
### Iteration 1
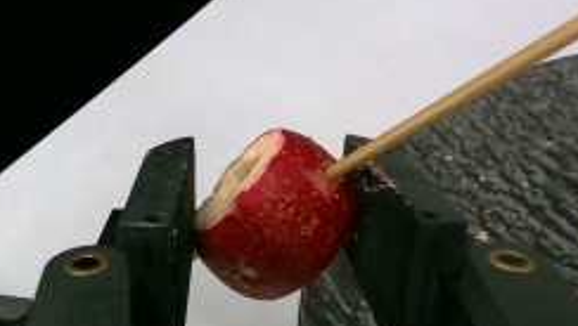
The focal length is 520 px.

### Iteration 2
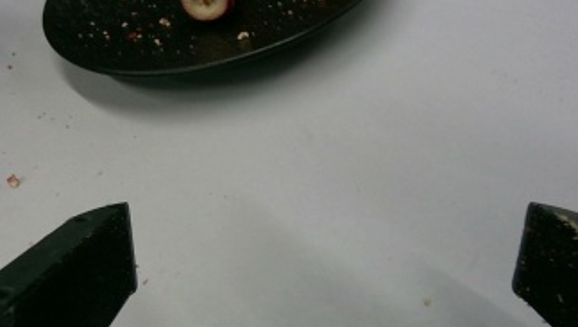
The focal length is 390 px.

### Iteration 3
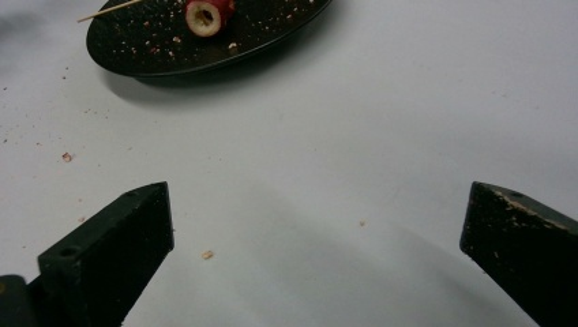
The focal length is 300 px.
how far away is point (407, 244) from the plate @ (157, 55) Roughly 7.9 in.
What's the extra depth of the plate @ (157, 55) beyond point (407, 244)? Roughly 3.7 in.
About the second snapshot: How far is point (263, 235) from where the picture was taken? Roughly 5.5 in.
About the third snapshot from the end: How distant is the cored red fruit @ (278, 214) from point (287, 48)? Roughly 11.8 in.
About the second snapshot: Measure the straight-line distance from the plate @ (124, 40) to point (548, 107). Roughly 8.0 in.
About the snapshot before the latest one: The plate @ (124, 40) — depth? Roughly 8.3 in.
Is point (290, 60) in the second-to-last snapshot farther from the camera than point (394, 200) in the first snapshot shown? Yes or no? Yes.
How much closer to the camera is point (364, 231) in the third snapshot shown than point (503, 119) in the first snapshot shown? 3.8 in.
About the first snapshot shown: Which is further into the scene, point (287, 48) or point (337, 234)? Point (287, 48).
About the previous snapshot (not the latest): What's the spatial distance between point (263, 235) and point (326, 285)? Roughly 1.2 in.
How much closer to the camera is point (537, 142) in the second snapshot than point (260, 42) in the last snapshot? 1.4 in.
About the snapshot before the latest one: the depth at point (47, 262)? Roughly 2.5 in.
